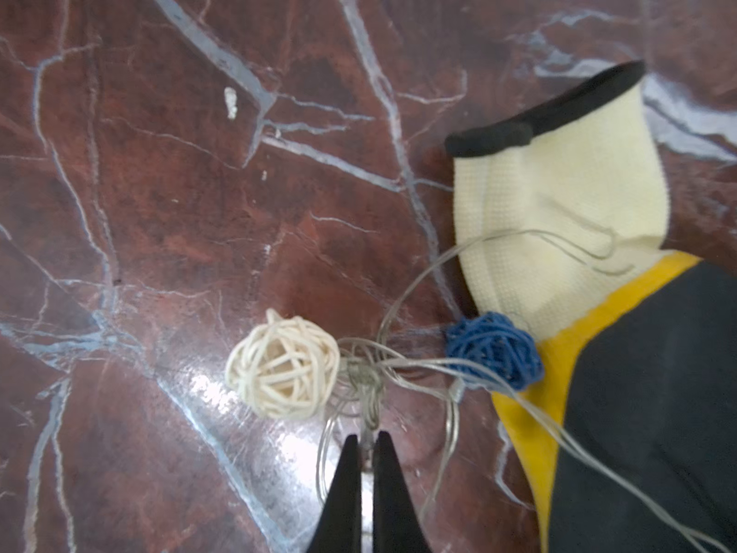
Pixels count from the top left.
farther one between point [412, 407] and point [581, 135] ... Point [412, 407].
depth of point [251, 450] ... 118 mm.
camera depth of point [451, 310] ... 117 mm.
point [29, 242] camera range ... 100 mm.
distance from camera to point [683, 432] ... 99 mm.
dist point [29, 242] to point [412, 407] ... 144 mm.
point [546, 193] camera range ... 102 mm.
